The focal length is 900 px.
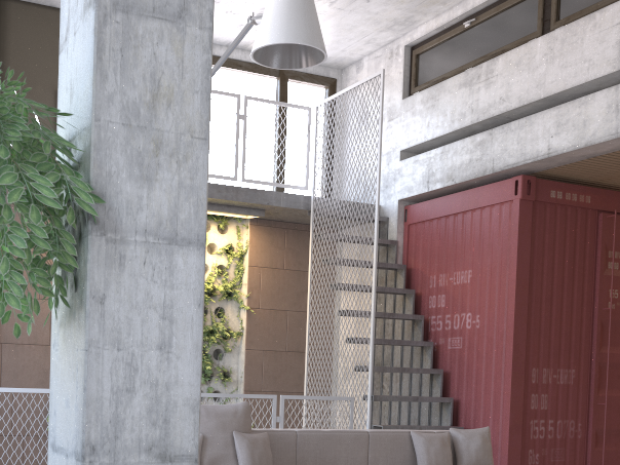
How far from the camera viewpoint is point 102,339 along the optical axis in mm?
2851

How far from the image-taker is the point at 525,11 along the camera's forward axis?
9.38 m

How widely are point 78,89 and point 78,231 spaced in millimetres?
485

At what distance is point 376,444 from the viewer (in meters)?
6.72

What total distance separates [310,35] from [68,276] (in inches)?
108

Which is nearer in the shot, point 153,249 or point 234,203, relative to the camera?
point 153,249

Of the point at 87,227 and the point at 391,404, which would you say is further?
the point at 391,404

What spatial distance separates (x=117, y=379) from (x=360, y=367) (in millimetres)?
6575

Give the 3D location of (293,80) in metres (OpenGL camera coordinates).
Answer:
(-0.23, 1.85, -11.80)

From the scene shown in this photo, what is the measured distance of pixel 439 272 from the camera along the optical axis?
32.8 feet

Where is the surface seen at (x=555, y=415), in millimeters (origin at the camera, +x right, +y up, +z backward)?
(2451, -1816, -9030)

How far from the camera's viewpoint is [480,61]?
32.2ft

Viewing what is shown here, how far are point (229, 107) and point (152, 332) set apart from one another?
8.59 m

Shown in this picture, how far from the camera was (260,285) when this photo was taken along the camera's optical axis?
10988 millimetres

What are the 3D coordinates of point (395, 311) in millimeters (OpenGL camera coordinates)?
(980, -906, -10446)

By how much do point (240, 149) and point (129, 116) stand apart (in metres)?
8.35

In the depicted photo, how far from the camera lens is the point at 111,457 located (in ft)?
9.22

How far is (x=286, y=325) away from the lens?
36.4 feet

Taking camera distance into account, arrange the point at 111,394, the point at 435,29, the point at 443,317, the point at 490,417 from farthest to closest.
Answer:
the point at 435,29 > the point at 443,317 > the point at 490,417 > the point at 111,394

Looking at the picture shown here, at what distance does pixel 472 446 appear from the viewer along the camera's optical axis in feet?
23.0

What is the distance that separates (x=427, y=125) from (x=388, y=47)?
1.38m

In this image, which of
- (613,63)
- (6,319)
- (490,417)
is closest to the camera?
(6,319)

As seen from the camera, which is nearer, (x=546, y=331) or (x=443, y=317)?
(x=546, y=331)
